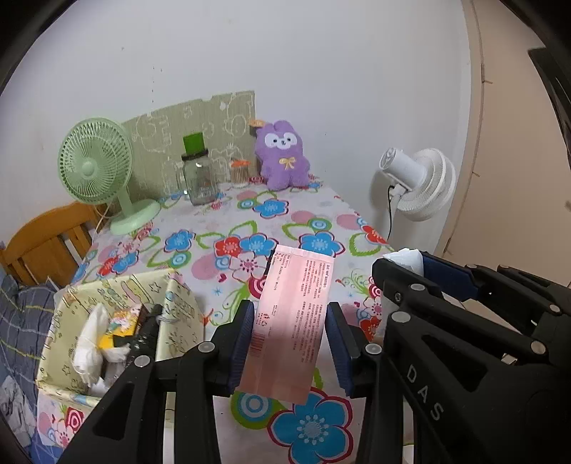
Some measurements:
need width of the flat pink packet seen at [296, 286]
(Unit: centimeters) 3.8 centimeters
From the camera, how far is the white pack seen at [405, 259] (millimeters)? 124 millimeters
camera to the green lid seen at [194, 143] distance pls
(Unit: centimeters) 46.1 centimeters
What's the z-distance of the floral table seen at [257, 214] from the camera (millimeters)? 485 millimeters
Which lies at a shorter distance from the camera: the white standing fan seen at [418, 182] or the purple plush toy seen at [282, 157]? The purple plush toy
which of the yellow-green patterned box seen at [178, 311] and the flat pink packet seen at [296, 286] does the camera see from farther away The yellow-green patterned box
